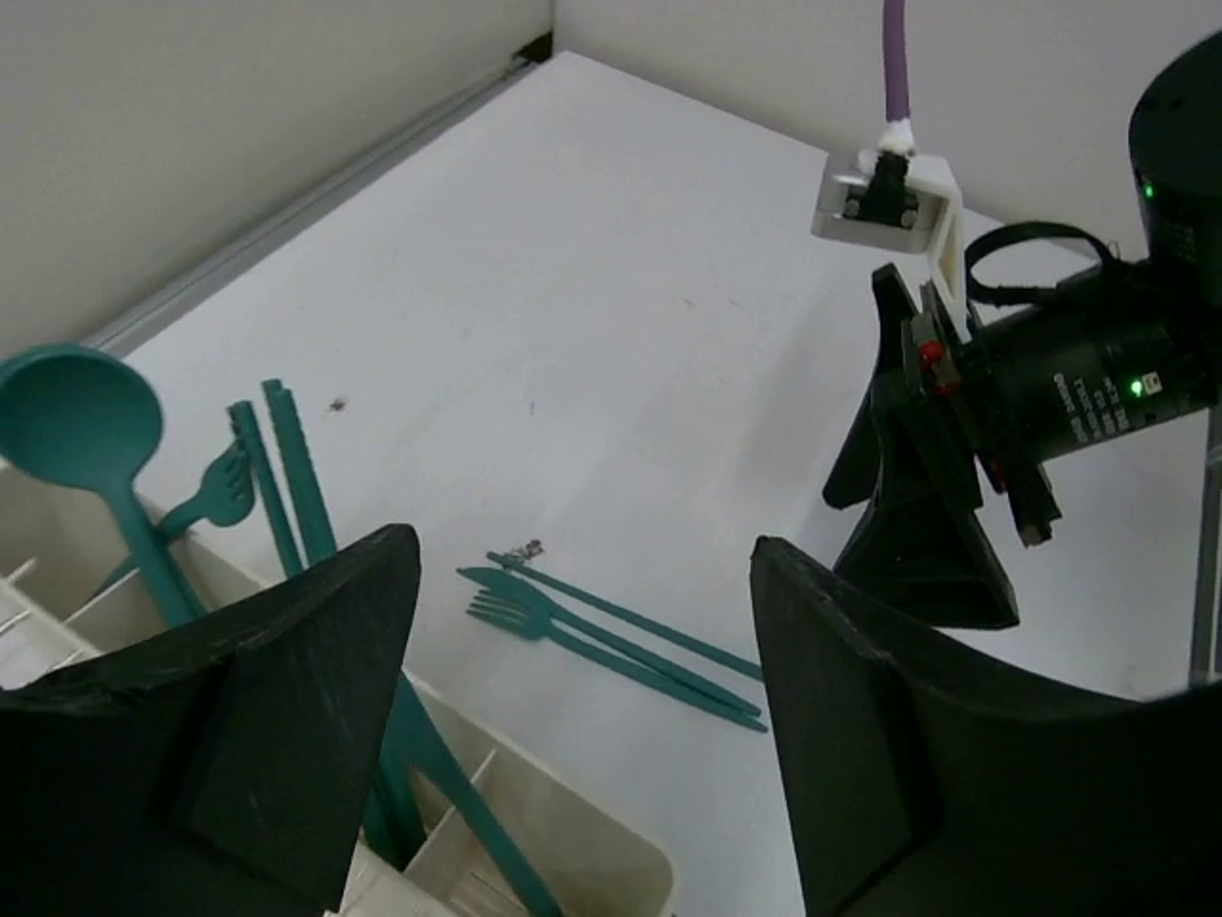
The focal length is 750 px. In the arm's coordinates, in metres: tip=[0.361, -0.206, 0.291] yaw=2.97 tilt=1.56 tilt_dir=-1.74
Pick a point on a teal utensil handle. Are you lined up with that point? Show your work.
Teal utensil handle: at (243, 419)
Where the gripper would land if it went straight down: (549, 848)
Gap right in the picture ~ -0.094 m
Gap up in the picture ~ 0.059 m
Picture right, in the arm's axes = (cos(yaw), sin(yaw)) = (cos(2.97), sin(2.97)) = (-0.985, 0.171)
Picture up, in the arm's axes = (-sin(yaw), cos(yaw)) = (-0.171, -0.985)
Move = gap right * picture right + gap up * picture up = -0.094 * (-0.985, 0.171) + 0.059 * (-0.171, -0.985) = (0.083, -0.074) m
Goal = tip + move = (0.361, -0.206) + (0.083, -0.074) = (0.444, -0.280) m
Length of the move = sqrt(0.083**2 + (-0.074)**2) = 0.111 m
Lined up (within 0.02 m)? 0.111 >= 0.02, so no
